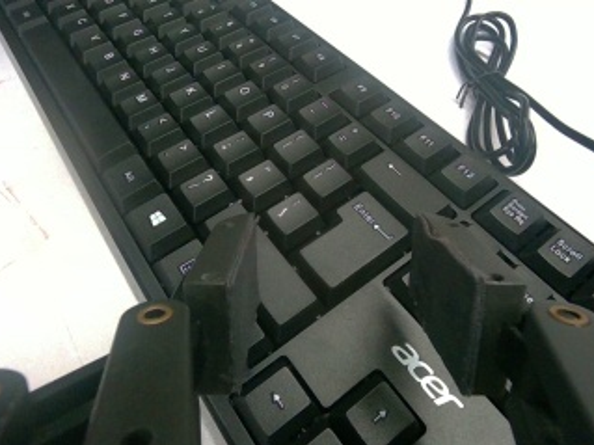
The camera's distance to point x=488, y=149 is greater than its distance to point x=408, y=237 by 1.7 inches.
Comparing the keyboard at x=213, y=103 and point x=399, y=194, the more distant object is the keyboard at x=213, y=103.
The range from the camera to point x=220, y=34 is 7.7 inches.
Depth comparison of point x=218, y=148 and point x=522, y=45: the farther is point x=522, y=45.
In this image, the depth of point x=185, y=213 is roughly 5.7 inches.
